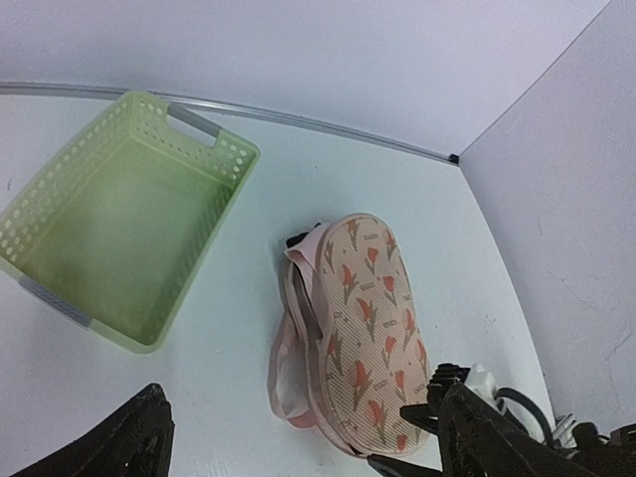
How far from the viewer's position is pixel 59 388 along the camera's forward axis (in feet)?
0.833

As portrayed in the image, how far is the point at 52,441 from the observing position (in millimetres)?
222

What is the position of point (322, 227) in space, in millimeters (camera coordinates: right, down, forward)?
(16, -8, 436)

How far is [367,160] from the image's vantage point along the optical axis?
26.17 inches

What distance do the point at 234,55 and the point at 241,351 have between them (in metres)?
0.465

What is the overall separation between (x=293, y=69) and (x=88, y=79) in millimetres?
373

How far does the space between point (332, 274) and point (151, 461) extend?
32.4 centimetres

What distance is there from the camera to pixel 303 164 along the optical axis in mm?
576

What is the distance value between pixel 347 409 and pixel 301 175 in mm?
372

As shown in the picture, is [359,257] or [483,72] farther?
[483,72]

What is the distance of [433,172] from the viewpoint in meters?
0.764

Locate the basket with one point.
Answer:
[229,199]

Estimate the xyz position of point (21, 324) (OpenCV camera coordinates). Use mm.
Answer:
(-308, 97, 263)

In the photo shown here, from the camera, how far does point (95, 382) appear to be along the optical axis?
10.89 inches

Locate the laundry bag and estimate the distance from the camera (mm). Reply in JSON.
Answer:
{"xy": [363, 318], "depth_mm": 378}

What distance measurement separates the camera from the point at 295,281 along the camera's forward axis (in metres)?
0.419

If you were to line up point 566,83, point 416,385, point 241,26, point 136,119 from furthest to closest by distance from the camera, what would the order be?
point 566,83 > point 241,26 > point 136,119 > point 416,385

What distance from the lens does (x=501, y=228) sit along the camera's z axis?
2.526 ft

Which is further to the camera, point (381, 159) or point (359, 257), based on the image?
point (381, 159)
